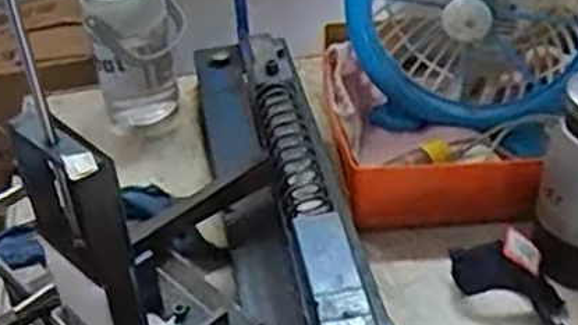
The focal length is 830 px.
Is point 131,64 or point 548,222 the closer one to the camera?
point 548,222

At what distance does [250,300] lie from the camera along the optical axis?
0.58 metres

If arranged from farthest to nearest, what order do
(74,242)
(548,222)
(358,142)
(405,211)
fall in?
(358,142)
(405,211)
(548,222)
(74,242)

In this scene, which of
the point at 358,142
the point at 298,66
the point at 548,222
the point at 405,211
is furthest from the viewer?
the point at 298,66

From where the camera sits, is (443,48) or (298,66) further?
(298,66)

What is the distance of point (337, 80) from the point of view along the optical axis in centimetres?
78.9

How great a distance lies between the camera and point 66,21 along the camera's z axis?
1.19 meters

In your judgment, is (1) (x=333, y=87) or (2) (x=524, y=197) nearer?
(2) (x=524, y=197)

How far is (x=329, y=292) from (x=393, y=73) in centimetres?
42.0

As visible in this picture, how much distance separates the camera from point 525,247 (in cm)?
62.6

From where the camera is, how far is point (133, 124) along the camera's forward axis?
0.86 m

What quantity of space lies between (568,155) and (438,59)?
0.886 ft

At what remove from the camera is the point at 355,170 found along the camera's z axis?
2.233 ft

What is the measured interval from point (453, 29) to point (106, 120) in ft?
1.20

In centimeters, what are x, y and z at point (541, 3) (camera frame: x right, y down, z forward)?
(24.0, -15.3, 82.1)

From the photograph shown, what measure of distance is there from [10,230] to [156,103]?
227 millimetres

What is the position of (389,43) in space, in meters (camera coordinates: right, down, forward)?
(0.099, -0.118, 0.837)

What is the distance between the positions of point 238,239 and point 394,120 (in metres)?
0.22

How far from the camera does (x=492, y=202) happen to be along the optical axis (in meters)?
0.69

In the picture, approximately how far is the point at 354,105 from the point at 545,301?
260 mm

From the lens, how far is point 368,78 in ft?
2.72

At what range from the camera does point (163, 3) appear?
79.9 centimetres

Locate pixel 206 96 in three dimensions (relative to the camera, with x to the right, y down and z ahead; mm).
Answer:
(-88, -70, 877)
